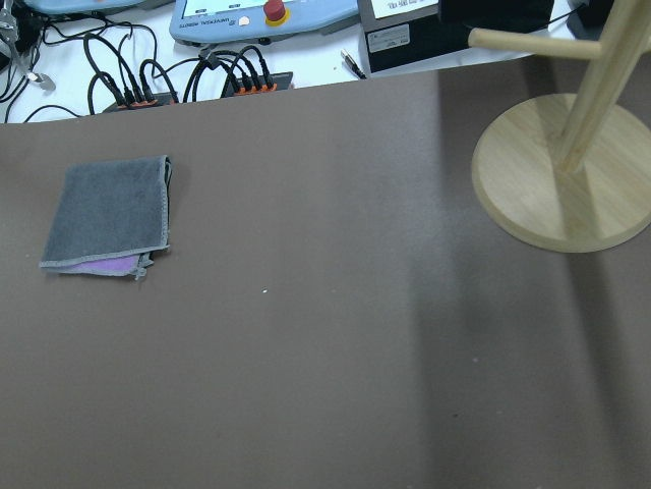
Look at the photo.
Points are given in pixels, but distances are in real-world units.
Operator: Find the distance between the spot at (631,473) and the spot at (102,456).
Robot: About 39 cm
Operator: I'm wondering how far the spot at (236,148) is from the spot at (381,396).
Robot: About 28 cm
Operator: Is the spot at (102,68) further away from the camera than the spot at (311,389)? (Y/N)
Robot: Y
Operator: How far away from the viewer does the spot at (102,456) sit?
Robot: About 39 cm
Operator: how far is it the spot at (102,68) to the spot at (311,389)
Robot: About 63 cm
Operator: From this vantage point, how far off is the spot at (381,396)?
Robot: About 36 cm
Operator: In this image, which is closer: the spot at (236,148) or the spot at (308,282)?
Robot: The spot at (308,282)
